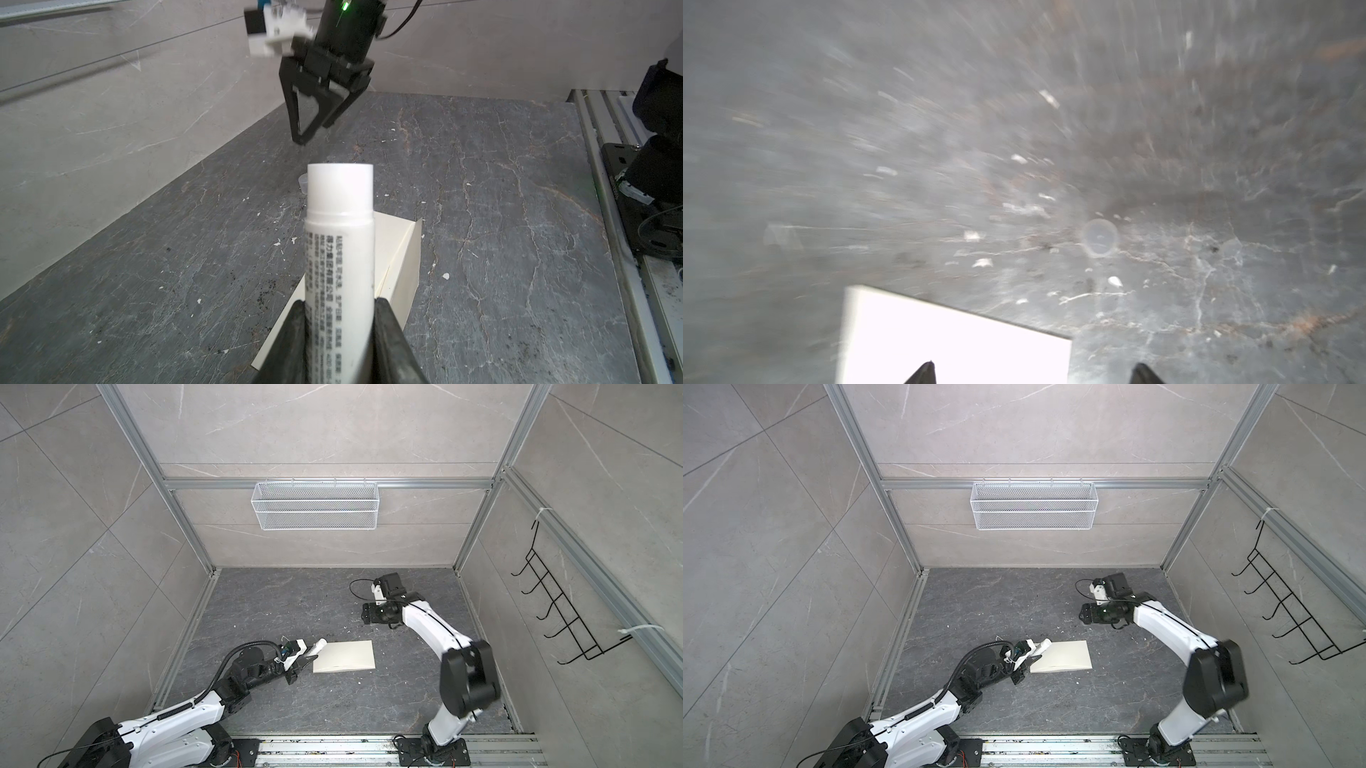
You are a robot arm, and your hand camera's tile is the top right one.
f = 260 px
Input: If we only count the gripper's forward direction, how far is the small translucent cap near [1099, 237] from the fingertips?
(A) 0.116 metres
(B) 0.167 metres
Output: (A) 0.116 metres
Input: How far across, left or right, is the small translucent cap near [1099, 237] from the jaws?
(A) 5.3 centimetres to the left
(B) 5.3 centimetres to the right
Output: (B) 5.3 centimetres to the right
